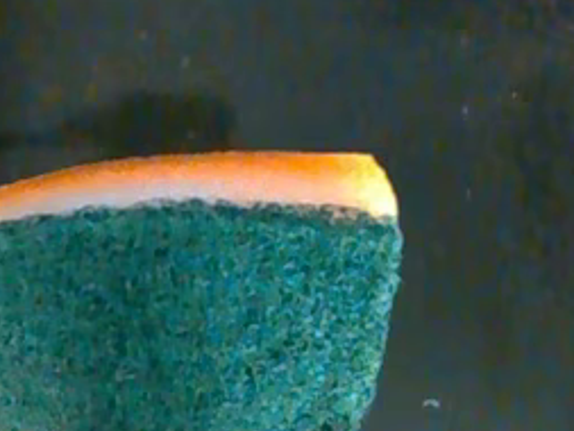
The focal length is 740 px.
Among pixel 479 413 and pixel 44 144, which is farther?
pixel 479 413

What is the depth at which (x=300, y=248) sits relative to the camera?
83 millimetres

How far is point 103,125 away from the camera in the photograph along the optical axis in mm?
159

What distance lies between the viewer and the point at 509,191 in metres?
0.17

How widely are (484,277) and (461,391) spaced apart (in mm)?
28

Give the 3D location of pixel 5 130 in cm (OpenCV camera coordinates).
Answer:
(-6.1, -1.8, 15.5)

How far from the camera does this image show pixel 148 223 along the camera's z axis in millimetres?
79

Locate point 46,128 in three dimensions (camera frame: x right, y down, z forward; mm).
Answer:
(-52, -19, 157)

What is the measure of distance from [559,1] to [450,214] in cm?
5.1

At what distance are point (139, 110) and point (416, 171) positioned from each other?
0.06 meters

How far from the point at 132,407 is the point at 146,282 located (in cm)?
1.4

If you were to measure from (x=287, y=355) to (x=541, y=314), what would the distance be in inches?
4.39

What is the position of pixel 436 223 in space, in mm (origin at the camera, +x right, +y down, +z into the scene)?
(33, 2, 172)

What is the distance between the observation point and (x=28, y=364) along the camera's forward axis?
0.08 meters

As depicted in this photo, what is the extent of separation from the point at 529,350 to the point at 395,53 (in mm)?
76

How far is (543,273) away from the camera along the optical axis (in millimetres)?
177

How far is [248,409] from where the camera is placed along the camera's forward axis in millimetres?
82

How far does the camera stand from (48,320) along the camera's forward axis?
7.9 centimetres

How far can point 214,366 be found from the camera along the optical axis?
0.08 meters
